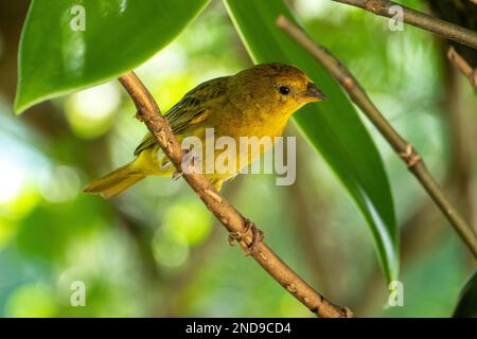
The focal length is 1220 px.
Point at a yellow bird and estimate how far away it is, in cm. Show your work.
Location: (223, 114)
Opposite edges: (85, 191), (305, 76)
Apparent span = √((305 − 85)² + (191 − 76)²) = 248 px
True span ≈ 12.3 cm
Depth = focal length × true span / apparent span = 1220 × 12.3 / 248 = 60.5 cm
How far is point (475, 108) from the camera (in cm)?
80.6
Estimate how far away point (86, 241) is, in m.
0.834
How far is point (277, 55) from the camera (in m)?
0.503
